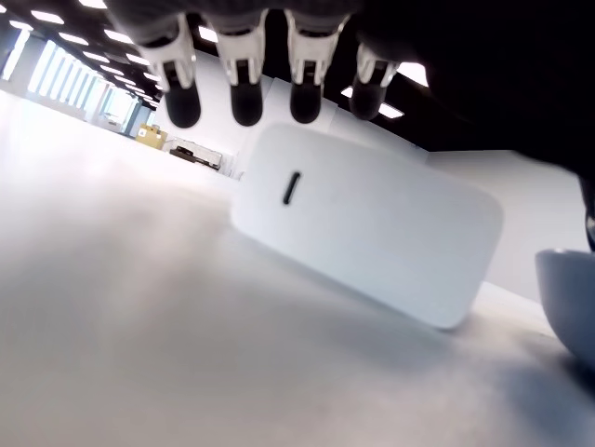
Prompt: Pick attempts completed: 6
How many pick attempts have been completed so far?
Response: So far, 6 pick attempts have been completed.

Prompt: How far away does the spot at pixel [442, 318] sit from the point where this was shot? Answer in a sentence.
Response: The range from the camera to the spot at pixel [442, 318] is 6.9 cm.

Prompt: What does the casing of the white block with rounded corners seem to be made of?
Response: Smooth white plastic

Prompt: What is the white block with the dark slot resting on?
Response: A pale tabletop

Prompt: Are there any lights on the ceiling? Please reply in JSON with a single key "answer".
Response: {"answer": "yes"}

